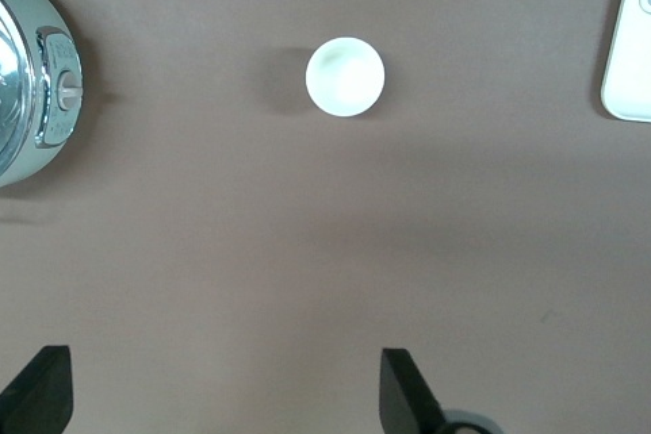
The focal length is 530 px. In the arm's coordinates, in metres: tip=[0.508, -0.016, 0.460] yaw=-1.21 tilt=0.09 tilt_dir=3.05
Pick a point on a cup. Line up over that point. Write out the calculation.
Cup: at (345, 76)
Going straight down, the gripper lands at: (264, 166)
Error right in the picture ≈ 0.086 m
Error up in the picture ≈ 0.101 m
Picture right, in the arm's axes = (cos(yaw), sin(yaw)) = (cos(-1.21), sin(-1.21)) = (0.353, -0.936)
Picture up, in the arm's axes = (-sin(yaw), cos(yaw)) = (0.936, 0.353)
Move = error right · picture right + error up · picture up = 0.086 · (0.353, -0.936) + 0.101 · (0.936, 0.353) = (0.125, -0.045) m
Target = tip + move = (0.508, -0.016) + (0.125, -0.045) = (0.633, -0.061) m
Distance to move = √(0.125² + (-0.045)²) = 0.133 m
Lined up to begin with (within 0.02 m)? 0.133 ≥ 0.02, so no
